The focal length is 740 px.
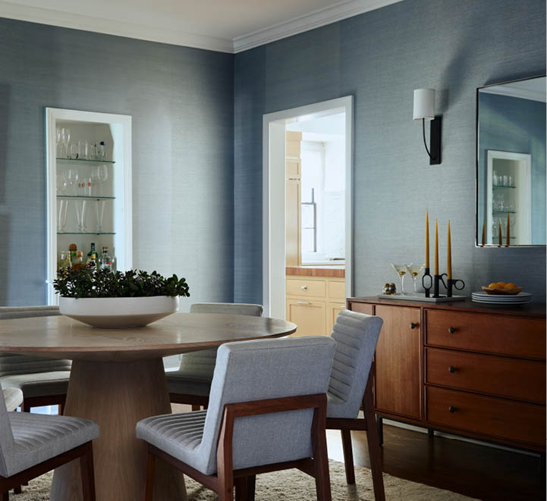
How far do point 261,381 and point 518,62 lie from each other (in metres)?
2.48

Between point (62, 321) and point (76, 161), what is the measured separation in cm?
215

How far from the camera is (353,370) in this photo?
8.95 ft

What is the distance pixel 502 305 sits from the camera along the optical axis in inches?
138

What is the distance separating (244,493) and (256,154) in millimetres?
3278

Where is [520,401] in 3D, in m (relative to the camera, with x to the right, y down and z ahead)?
(1.10, 0.67, 3.29)

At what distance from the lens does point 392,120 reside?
14.7ft

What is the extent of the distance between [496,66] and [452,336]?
144 centimetres

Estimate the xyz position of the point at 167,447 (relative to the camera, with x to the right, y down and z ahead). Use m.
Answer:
(-0.33, 0.61, 2.29)

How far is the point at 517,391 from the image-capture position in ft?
10.8

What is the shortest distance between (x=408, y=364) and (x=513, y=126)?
1334mm

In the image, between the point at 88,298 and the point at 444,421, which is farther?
the point at 444,421

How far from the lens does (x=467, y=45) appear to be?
4.04 metres

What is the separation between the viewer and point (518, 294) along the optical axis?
353 cm

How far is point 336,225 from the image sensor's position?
833 cm

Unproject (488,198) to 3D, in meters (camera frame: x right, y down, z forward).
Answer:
(1.13, -0.27, 3.89)

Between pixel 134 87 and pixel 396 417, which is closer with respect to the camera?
pixel 396 417

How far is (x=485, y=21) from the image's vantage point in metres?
3.94

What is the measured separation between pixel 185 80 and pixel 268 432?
3842 millimetres

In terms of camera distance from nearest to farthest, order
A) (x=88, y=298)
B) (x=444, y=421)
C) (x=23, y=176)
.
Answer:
(x=88, y=298) → (x=444, y=421) → (x=23, y=176)

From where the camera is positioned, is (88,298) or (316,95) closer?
(88,298)

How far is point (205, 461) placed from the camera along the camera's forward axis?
213 cm

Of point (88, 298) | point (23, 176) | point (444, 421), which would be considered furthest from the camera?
point (23, 176)
